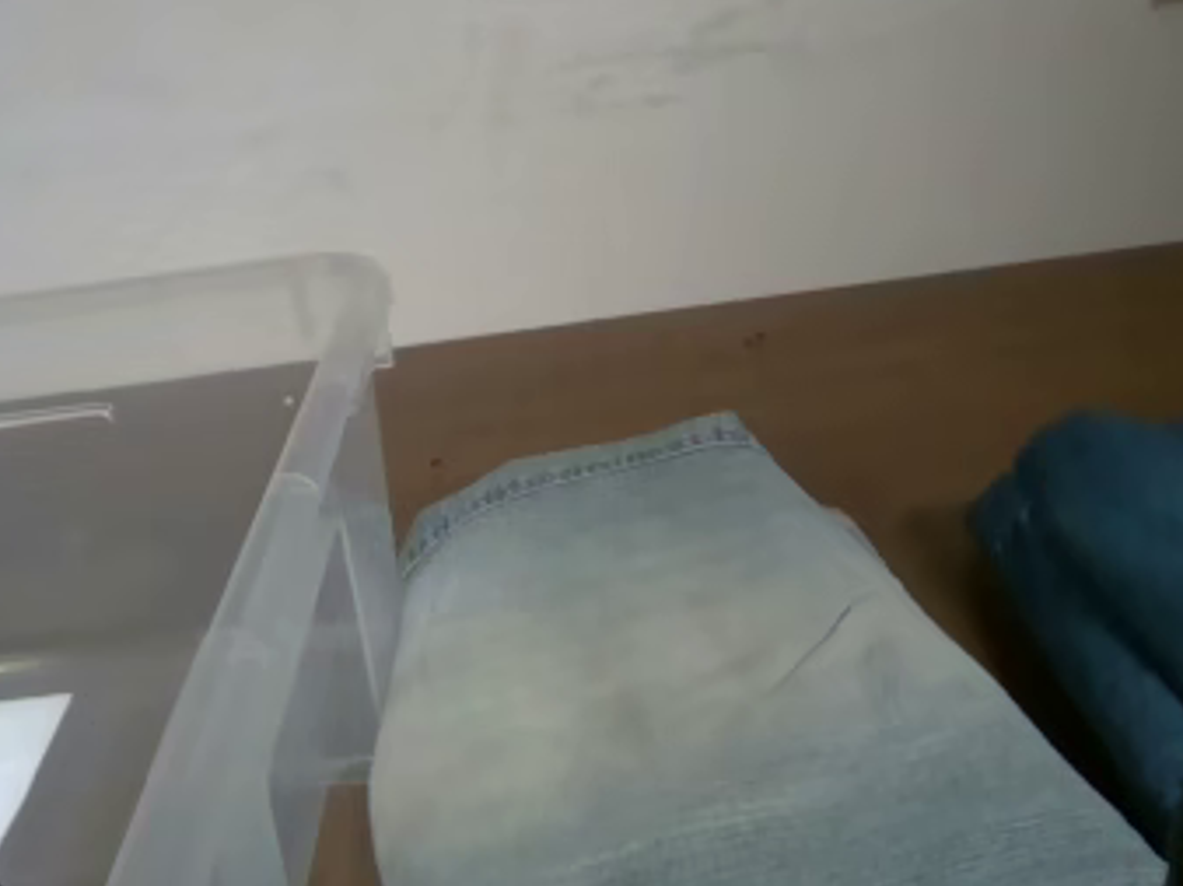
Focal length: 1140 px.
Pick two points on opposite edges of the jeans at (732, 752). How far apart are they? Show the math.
True size ≈ 17.0 cm
Edge pixels: (379, 752), (1055, 752)
Size in the image = 1055 - 379 = 676 px
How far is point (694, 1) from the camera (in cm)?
54.4
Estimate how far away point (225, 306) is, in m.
0.348
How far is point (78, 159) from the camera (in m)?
0.570
